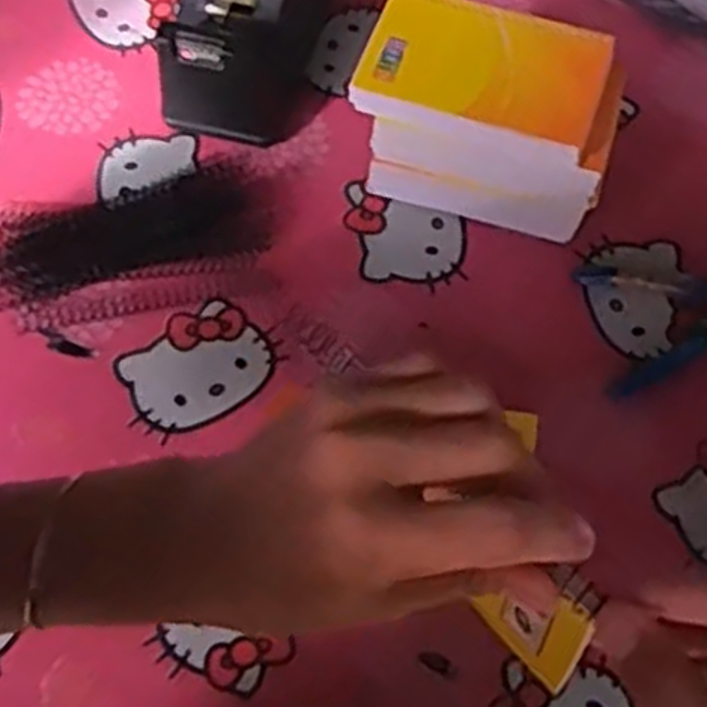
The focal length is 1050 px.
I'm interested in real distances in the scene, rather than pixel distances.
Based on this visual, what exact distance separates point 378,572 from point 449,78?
0.336 metres

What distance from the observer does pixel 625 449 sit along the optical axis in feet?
1.964

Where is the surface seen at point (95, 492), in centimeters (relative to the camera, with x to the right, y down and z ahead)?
(-8.6, 4.6, 37.1)

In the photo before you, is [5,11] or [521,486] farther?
[5,11]

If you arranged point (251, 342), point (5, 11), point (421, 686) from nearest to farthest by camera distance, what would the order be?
point (421, 686), point (251, 342), point (5, 11)

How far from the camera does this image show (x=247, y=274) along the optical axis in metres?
0.655

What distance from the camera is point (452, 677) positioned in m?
0.554

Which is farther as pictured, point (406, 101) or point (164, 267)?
point (164, 267)

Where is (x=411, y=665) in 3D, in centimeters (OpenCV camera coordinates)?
(3.2, 16.1, 55.9)

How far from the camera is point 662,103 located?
2.237 ft

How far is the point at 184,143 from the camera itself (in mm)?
698

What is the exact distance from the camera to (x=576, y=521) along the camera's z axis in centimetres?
34.0

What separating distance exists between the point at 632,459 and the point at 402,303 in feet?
0.543

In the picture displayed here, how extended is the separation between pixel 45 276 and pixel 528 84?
314 millimetres

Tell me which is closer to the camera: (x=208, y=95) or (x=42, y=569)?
(x=42, y=569)

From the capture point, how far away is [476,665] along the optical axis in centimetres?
55.4

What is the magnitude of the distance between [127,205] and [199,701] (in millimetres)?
304

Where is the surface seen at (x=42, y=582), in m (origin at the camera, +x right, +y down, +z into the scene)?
(-0.100, 0.074, 0.362)

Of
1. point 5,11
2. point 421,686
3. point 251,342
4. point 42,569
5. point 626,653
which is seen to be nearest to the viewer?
point 626,653

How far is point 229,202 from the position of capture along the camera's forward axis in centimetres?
67.7

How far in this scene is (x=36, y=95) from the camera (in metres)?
0.724

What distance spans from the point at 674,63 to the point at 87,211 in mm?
404

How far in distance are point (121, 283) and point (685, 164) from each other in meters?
0.368
